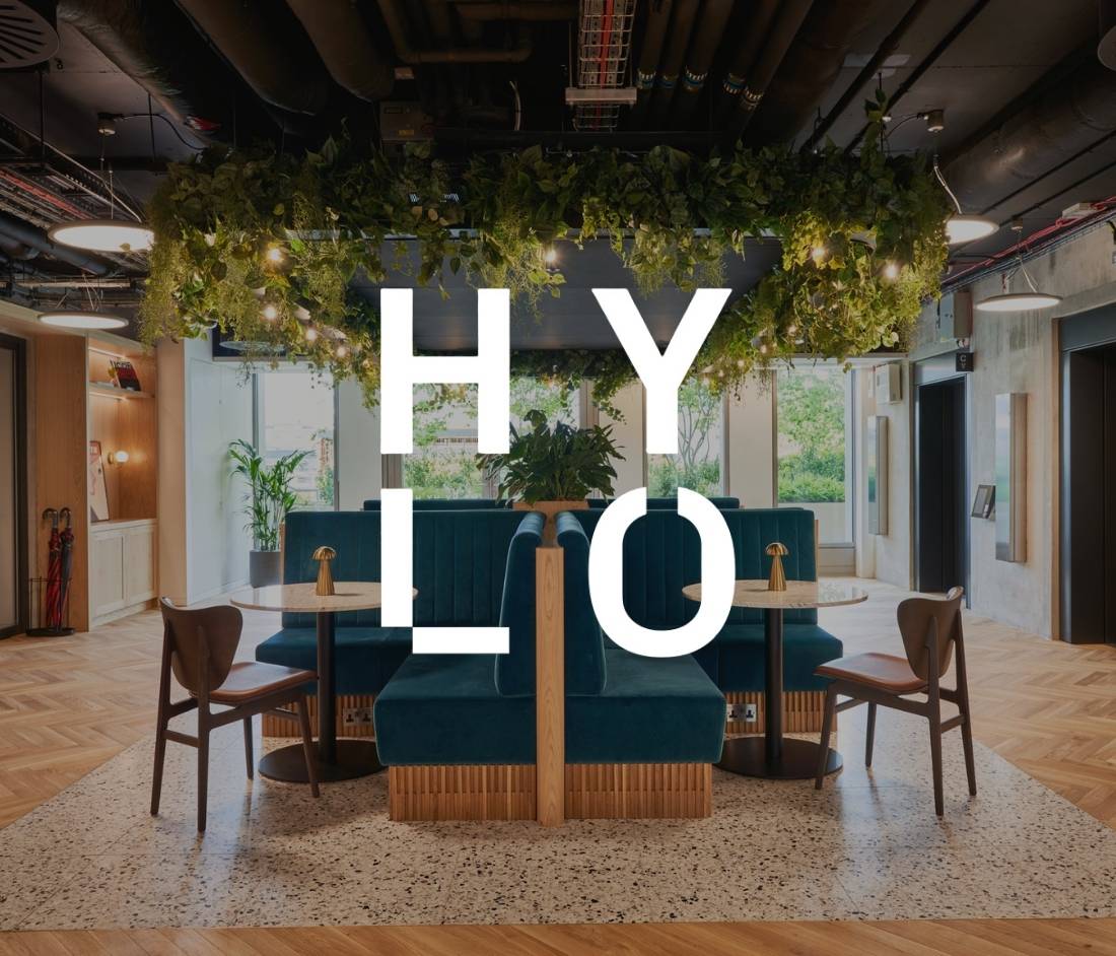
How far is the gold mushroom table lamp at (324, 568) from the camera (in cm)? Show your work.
Endpoints: (324, 546), (324, 596)
Physical span ≈ 22.7 cm
Span in the image = 596 - 546 = 50 px
Focal length ≈ 900 px
Distance = focal length · physical span / span in the image = 900 · 22.7 / 50 = 408.6 cm
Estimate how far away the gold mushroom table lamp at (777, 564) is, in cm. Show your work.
Endpoints: (776, 541), (776, 592)
Physical span ≈ 23.1 cm
Span in the image = 592 - 541 = 51 px
Distance = focal length · physical span / span in the image = 900 · 23.1 / 51 = 407.6 cm
